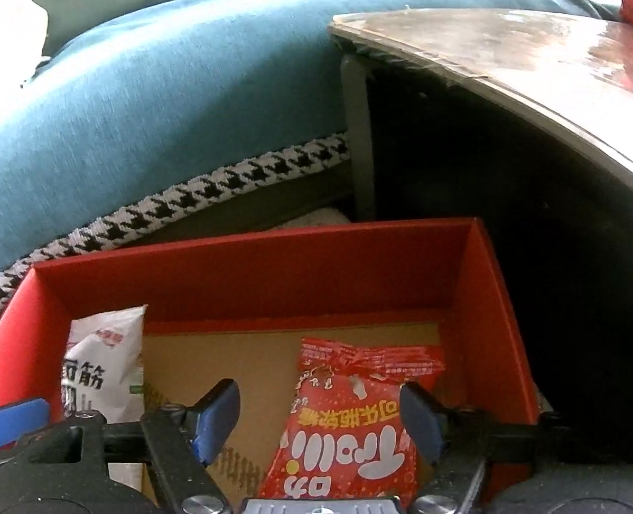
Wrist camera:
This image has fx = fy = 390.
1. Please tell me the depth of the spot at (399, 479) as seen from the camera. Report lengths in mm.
146 millimetres
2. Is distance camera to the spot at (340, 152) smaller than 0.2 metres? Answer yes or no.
no
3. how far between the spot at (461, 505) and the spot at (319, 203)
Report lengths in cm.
28.1 centimetres
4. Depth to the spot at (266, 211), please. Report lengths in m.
0.295 metres
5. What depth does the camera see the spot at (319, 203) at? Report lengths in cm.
32.0 centimetres
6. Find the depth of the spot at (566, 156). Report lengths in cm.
11.2 centimetres
